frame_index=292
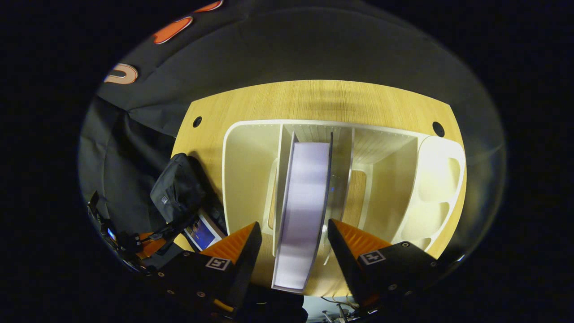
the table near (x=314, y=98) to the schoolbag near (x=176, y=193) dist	52.4 centimeters
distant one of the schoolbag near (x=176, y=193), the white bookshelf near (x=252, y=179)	the schoolbag
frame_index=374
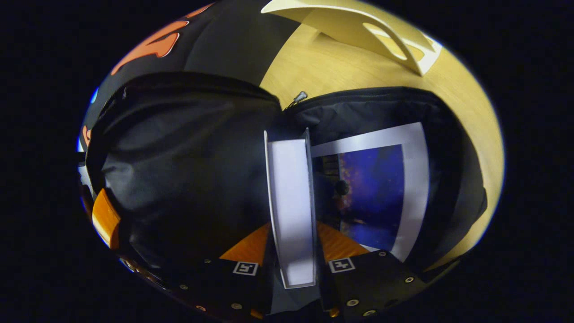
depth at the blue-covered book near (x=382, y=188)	12.1 centimeters
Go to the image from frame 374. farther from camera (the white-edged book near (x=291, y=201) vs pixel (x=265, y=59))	pixel (x=265, y=59)
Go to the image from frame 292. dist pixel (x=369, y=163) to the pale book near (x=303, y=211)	23.3 centimeters
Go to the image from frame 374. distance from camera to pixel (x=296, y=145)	11.8 centimeters
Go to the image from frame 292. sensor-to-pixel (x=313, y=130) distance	15.6 centimeters
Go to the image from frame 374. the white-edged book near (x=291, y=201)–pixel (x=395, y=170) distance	10.3 centimeters
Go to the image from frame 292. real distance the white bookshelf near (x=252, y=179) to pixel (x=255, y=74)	34.9 centimeters
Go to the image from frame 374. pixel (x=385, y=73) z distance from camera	12.2 centimeters
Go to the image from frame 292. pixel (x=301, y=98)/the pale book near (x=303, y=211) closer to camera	the pale book near (x=303, y=211)
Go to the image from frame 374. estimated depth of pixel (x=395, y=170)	10.8 centimeters
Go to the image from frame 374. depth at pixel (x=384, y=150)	11.7 centimeters
